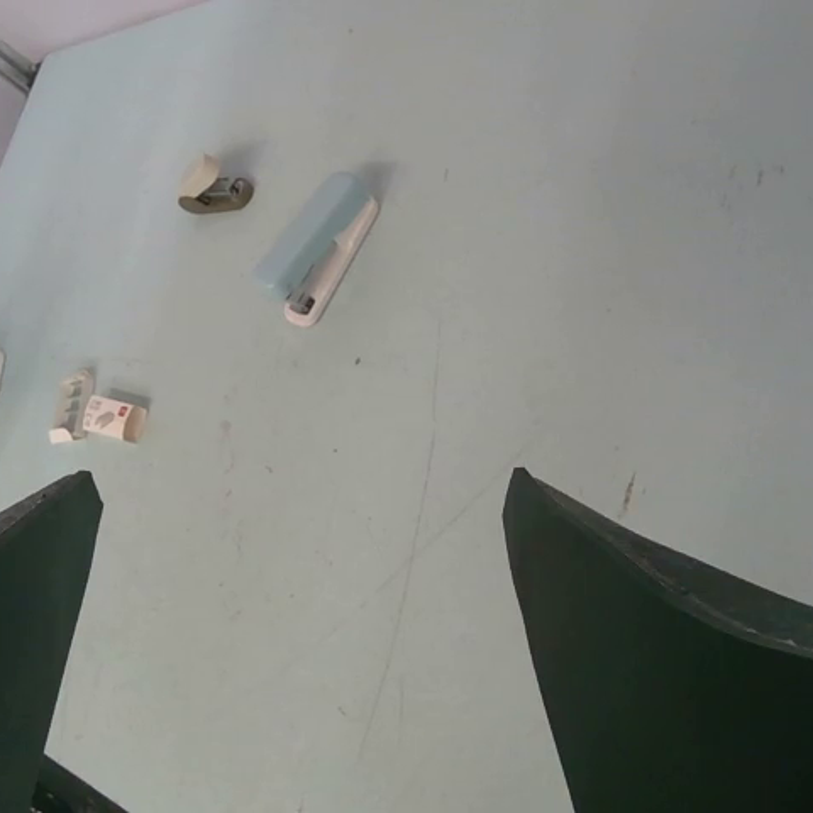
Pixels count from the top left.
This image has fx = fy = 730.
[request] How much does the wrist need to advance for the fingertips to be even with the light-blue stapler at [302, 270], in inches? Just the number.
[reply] 12
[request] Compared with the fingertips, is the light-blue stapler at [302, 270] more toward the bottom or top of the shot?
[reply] top
